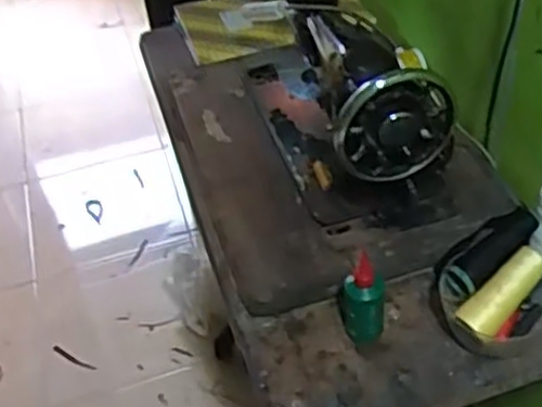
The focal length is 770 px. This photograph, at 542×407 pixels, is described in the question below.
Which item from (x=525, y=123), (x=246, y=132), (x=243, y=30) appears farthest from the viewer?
(x=243, y=30)

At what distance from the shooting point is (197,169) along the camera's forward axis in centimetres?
103.1

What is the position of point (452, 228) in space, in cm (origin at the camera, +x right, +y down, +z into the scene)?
(21.6, 3.0, 90.4)

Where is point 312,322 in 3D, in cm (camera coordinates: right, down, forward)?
(4.7, 13.3, 86.4)

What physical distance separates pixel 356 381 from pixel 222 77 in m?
0.56

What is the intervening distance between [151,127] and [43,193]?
1.391ft

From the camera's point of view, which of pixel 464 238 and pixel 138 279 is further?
pixel 138 279

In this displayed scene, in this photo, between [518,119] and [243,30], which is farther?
[243,30]

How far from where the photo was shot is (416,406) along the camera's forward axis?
778mm

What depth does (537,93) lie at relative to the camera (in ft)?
3.06

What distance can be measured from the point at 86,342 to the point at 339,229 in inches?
41.42

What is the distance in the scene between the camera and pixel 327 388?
799mm

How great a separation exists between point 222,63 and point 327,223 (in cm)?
37.8

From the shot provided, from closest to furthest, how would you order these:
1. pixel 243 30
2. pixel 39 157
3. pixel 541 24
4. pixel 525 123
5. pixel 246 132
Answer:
pixel 541 24 < pixel 525 123 < pixel 246 132 < pixel 243 30 < pixel 39 157

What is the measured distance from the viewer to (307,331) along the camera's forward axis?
849 millimetres

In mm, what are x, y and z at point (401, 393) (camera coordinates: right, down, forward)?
(134, 195, 790)

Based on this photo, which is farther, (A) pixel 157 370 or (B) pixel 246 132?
(A) pixel 157 370

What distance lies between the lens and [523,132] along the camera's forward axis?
0.98 m

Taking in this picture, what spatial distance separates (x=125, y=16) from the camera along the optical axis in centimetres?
281.5

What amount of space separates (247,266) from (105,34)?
212.6 centimetres

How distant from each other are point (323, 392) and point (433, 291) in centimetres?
17.5

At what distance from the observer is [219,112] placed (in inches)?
44.78

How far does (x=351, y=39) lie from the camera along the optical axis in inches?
33.99
